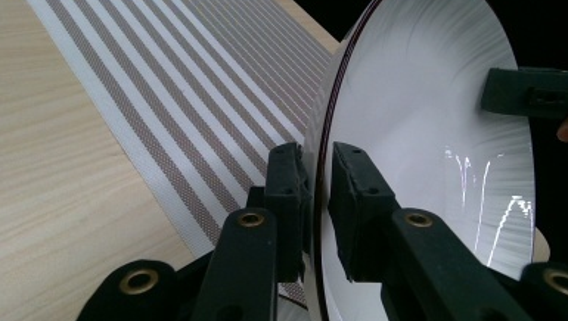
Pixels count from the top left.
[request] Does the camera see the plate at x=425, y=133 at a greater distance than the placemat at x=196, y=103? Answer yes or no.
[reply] no
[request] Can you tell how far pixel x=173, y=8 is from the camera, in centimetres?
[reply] 36.3 cm
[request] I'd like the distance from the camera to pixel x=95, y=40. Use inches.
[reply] 11.4 in
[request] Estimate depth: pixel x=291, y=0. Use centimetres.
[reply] 48.8 cm
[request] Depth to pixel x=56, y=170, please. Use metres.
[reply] 0.209 m
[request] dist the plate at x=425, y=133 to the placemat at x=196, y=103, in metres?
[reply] 0.197 m
